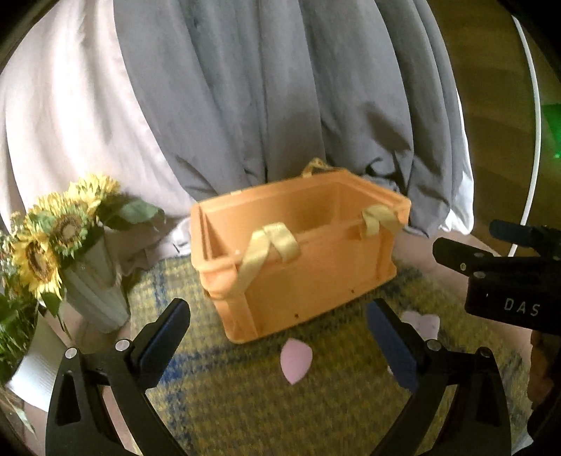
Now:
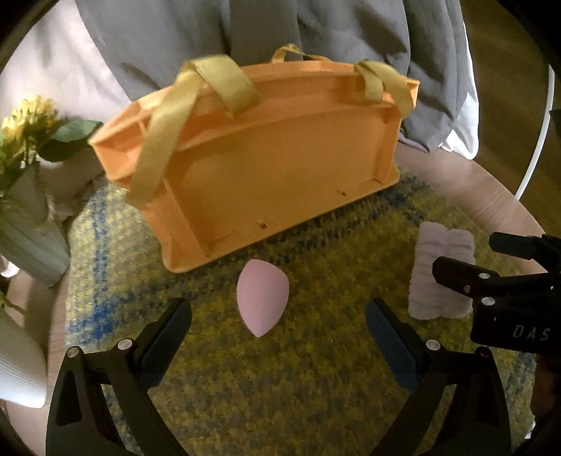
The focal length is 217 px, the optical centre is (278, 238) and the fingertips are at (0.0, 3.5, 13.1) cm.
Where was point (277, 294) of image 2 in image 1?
[304, 359]
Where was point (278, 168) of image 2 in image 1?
[309, 282]
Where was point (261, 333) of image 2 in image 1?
[294, 381]
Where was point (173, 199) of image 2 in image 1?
[244, 301]
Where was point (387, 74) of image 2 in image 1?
[382, 214]
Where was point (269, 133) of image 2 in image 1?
[304, 264]
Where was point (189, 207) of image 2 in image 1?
[252, 305]
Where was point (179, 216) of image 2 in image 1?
[246, 311]
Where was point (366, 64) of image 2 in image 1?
[368, 210]
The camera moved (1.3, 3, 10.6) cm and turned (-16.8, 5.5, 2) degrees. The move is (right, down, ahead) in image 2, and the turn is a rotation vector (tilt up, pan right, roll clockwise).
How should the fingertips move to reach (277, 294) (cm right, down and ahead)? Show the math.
Match in image 1: (304, 359)
Lens distortion: too large to triangulate
Estimated depth ≈ 14.2 cm
Right of the camera = (x - centre x) × depth / focal length = (277 - 278) × 14.2 / 217 = -0.1 cm
Down from the camera = (y - centre y) × depth / focal length = (294 - 238) × 14.2 / 217 = 3.7 cm
Offset = (right, down, depth) - fingertips = (-0.1, 3.7, 14.2) - (0.0, 3.5, 13.1) = (-0.1, 0.2, 1.1) cm
Between the fingers? maybe
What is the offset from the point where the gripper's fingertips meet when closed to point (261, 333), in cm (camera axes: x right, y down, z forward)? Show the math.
Match in image 1: (294, 381)
Lens distortion: too large to triangulate
Estimated depth ≈ 13.8 cm
Right of the camera ≈ -1.1 cm
Down from the camera ≈ 6.5 cm
Offset = (right, down, depth) - fingertips = (-1.1, 6.5, 13.8) - (0.0, 3.5, 13.1) = (-1.1, 3.0, 0.7) cm
Between the fingers? no
